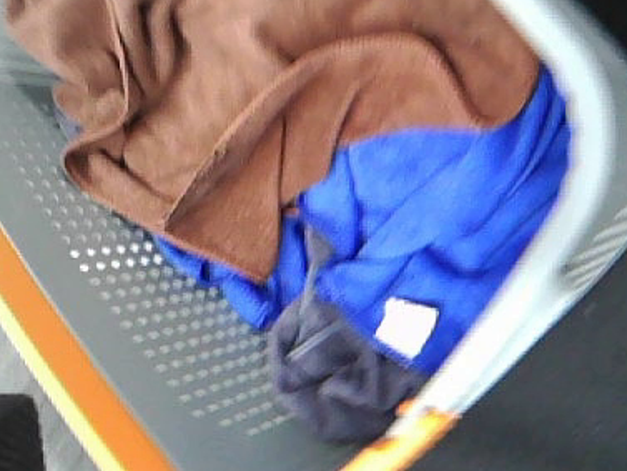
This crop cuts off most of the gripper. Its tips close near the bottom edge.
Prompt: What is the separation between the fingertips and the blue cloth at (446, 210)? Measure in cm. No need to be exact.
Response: 27 cm

